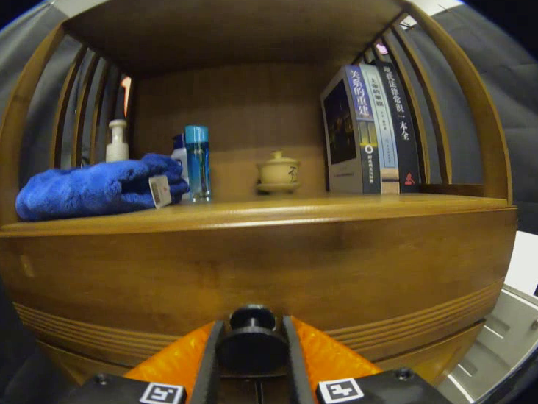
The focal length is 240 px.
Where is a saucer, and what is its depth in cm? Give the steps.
Position in the image: (270, 188)
Edge pixels: (256, 187), (297, 187)
Span in pixels = 297 - 256 = 41 px
Real span ≈ 7.3 cm
Depth = focal length * real span / span in pixels = 240 * 7.3 / 41 = 42.7 cm
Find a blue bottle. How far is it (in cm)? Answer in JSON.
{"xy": [195, 131], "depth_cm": 37.3}
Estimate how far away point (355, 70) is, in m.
0.280
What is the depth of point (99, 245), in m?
0.146
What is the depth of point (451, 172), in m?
0.239
